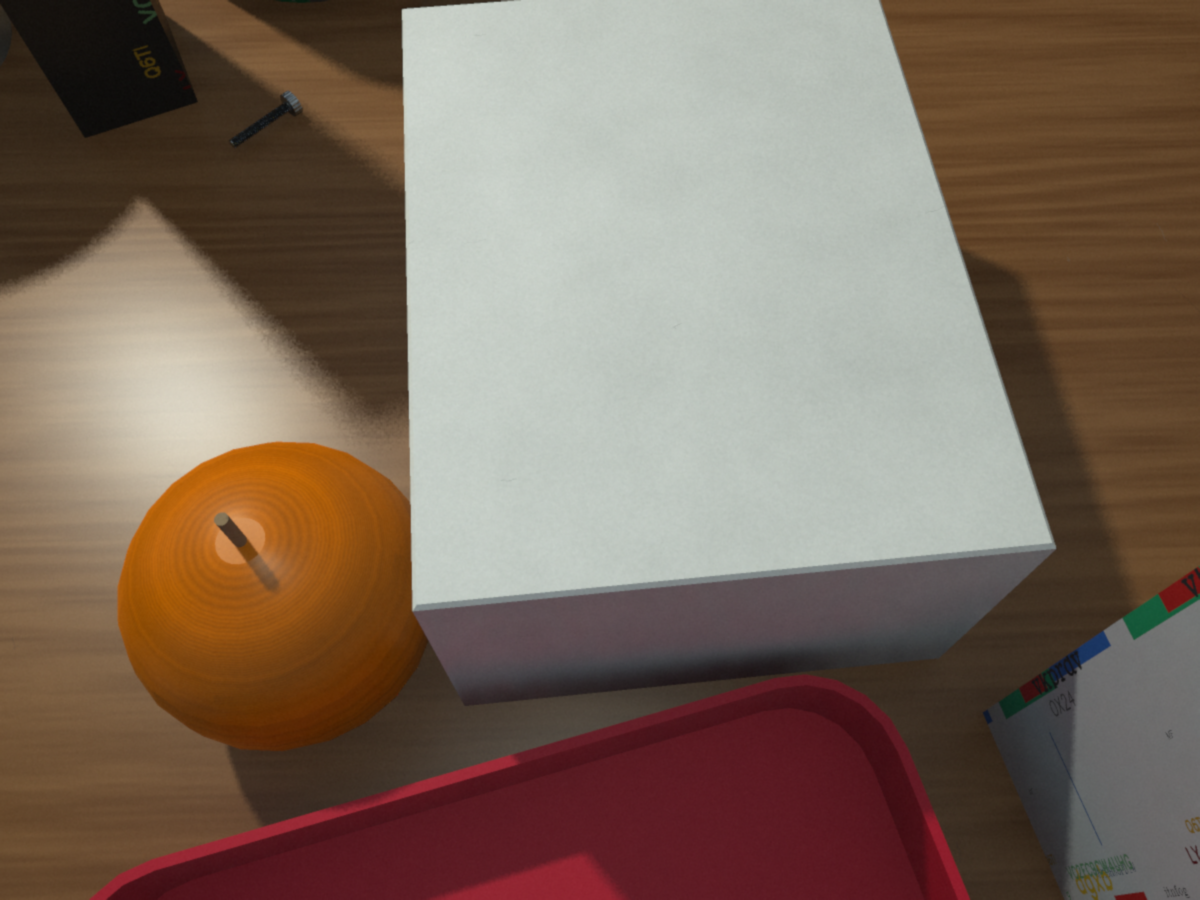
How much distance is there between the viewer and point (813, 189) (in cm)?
20.6

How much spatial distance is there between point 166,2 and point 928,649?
0.304 m

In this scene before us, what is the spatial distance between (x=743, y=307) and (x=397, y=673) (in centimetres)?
9.7

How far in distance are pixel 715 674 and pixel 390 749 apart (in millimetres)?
73

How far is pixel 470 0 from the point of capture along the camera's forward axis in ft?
1.038

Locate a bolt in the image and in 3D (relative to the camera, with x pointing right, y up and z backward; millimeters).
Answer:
(265,121), at (-99, 97, -302)

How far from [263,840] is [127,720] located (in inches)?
2.13

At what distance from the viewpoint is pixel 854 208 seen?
0.203 metres

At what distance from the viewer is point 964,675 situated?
23.1 centimetres

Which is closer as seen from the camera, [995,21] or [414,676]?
[414,676]

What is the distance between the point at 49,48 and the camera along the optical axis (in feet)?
0.911

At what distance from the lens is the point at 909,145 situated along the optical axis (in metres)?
0.211

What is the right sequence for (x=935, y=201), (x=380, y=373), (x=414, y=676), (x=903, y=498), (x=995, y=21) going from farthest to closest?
(x=995, y=21) > (x=380, y=373) > (x=414, y=676) > (x=935, y=201) > (x=903, y=498)

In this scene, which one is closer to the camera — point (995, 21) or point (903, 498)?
point (903, 498)

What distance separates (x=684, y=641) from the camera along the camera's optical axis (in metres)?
0.199

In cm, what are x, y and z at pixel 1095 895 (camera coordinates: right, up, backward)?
(9.5, -8.5, -19.6)

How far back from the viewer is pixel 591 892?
20.9 centimetres

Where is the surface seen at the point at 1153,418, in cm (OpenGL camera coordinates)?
(14.1, 0.8, -26.1)
